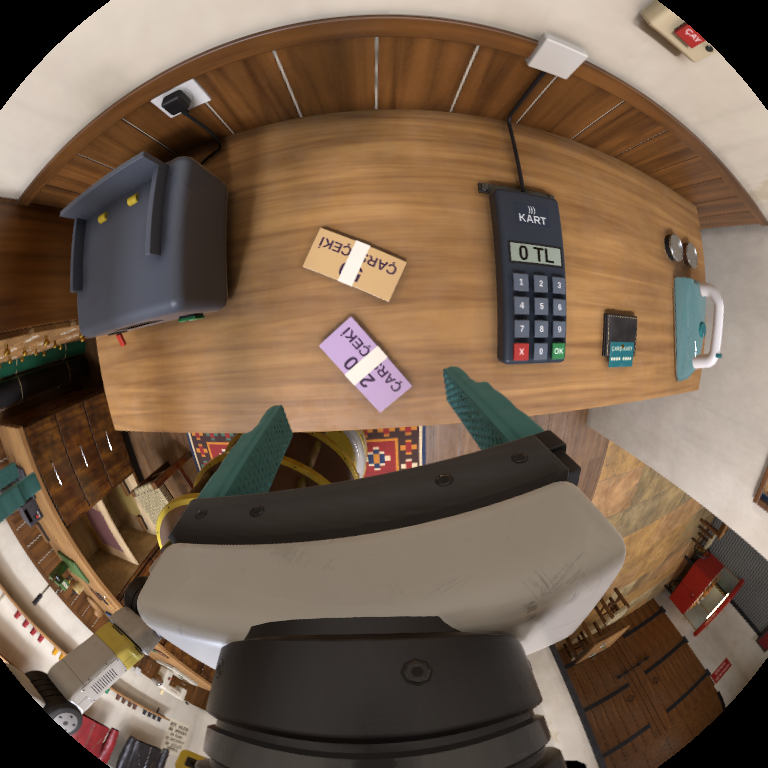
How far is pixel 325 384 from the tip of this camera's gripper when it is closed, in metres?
0.30

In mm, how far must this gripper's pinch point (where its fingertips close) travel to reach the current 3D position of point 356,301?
293

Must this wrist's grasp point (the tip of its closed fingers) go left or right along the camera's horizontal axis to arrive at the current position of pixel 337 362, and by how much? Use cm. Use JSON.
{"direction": "left", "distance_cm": 6.2}

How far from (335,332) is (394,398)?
0.472 feet

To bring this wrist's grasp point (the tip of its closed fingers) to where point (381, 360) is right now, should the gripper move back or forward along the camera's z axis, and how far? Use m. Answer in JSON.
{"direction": "forward", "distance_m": 0.266}

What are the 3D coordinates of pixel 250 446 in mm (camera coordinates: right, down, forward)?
(-67, 31, 130)

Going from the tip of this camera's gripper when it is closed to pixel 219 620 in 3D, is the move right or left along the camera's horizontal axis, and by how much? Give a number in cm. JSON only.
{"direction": "left", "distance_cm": 1.9}

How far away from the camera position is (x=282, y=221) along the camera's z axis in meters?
0.40

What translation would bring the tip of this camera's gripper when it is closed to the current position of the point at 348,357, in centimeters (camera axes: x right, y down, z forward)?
(-4.4, -5.5, 26.4)

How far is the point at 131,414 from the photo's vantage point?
0.47 metres

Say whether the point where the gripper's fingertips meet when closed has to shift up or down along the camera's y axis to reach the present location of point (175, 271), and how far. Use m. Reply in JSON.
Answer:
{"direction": "up", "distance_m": 0.156}

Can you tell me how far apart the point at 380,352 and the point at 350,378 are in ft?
0.21

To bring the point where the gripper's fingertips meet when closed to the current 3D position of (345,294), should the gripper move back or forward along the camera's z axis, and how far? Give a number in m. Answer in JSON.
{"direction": "forward", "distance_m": 0.250}

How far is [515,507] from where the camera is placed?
51mm

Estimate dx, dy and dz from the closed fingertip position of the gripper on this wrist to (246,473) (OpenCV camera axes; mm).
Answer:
(-49, 28, -71)

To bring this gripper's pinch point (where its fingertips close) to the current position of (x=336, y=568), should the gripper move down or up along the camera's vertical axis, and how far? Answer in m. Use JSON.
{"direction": "down", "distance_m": 0.023}

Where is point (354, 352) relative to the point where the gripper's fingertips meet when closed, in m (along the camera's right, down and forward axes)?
(-0.034, -0.063, 0.262)

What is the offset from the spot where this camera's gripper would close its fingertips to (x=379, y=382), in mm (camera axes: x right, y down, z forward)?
(5, -15, 275)

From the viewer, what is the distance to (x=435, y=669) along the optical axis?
2.2 cm

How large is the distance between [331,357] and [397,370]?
4.25 inches
